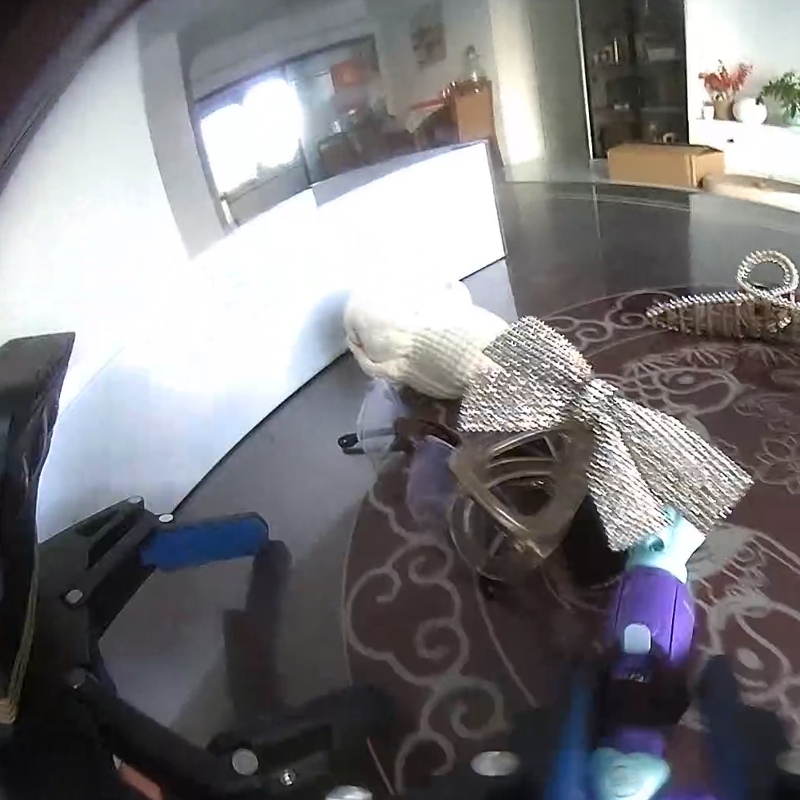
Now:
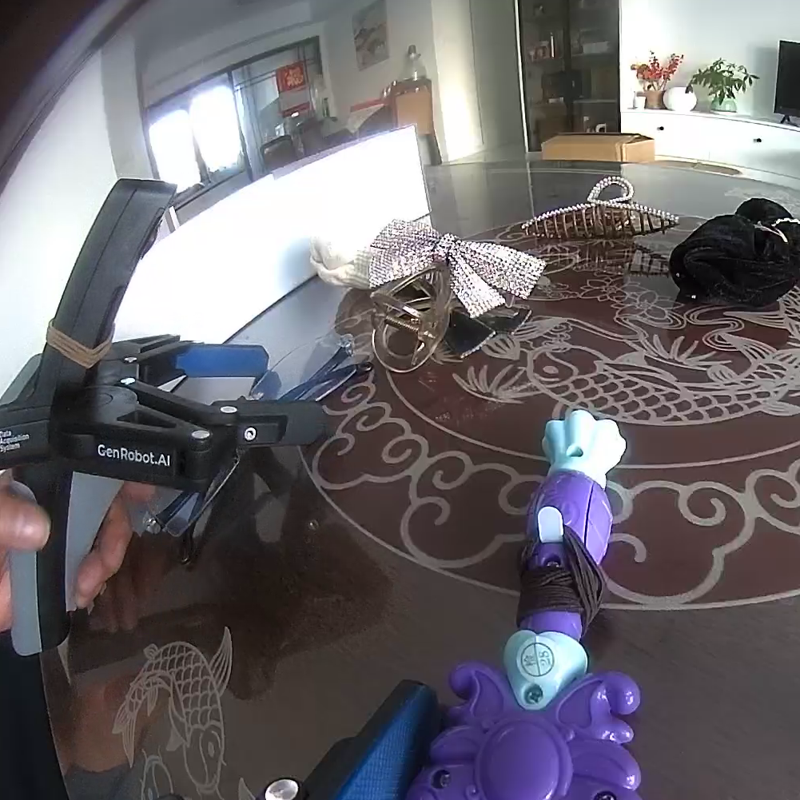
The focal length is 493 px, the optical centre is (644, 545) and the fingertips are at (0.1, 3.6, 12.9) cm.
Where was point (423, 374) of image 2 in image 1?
[537, 613]
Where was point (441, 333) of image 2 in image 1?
[558, 538]
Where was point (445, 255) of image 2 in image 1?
[591, 419]
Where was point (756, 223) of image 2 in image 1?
out of view
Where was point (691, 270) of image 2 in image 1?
out of view
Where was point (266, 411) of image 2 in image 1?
[300, 725]
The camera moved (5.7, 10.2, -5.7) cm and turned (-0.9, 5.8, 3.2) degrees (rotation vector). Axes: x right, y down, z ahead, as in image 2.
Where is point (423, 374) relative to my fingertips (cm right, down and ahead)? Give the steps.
Match in image 1: (537, 613)
Lens distortion: too large to triangulate
Depth ~ 19.6 cm
Right of the camera ~ -9.9 cm
Down from the camera ~ -7.7 cm
From the fingertips = (right, down, depth) - fingertips = (-9.9, -7.7, 19.6) - (0.1, 3.6, 12.9) = (-10.0, -11.3, 6.7) cm
Between the fingers? no
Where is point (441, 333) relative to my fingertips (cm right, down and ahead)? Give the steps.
Match in image 1: (558, 538)
Lens distortion: too large to triangulate
Depth ~ 20.2 cm
Right of the camera ~ -9.5 cm
Down from the camera ~ -9.9 cm
From the fingertips = (right, down, depth) - fingertips = (-9.5, -9.9, 20.2) - (0.1, 3.6, 12.9) = (-9.6, -13.5, 7.3) cm
Between the fingers? no
